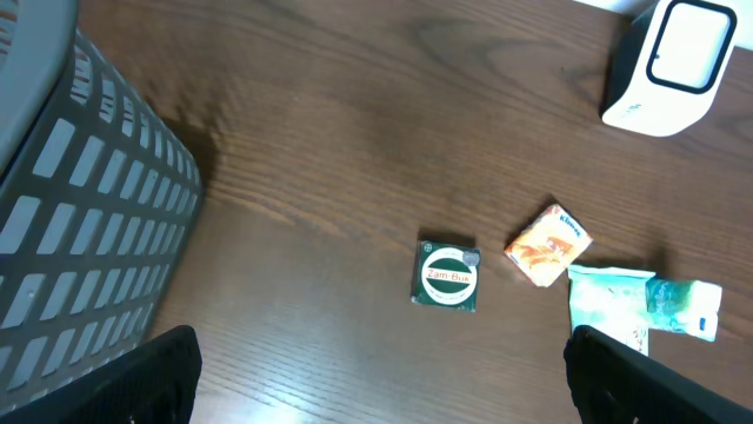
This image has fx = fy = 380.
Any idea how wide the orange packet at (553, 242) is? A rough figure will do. I'd put it at 0.08 metres.
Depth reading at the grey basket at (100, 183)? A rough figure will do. Maybe 0.21 metres.
